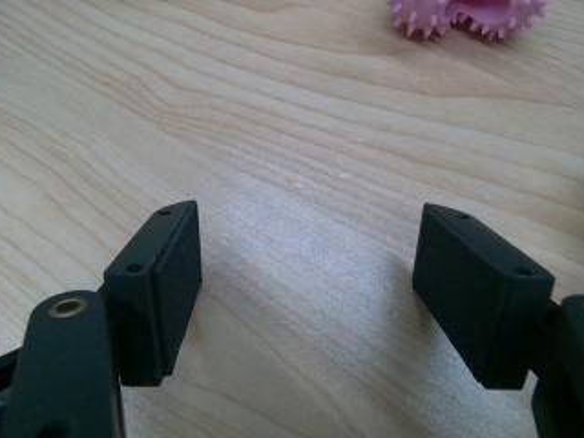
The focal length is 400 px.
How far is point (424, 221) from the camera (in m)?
0.089
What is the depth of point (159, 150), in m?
0.128
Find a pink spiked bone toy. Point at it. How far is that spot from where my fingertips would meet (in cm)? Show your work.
Where the fingertips would meet: pixel (308, 242), depth ≈ 11.2 cm
Pink spiked bone toy: pixel (510, 20), depth ≈ 14.3 cm
Forward = object depth - fingertip depth = 14.3 - 11.2 = 3.1 cm
Right of the fingertips ≈ 7.6 cm
Down from the fingertips ≈ -7.9 cm
Total distance = √(forward² + right² + down²) = √(3.1² + 7.6² + (-7.9)²) = 11.4 cm
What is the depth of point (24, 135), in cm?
13.1
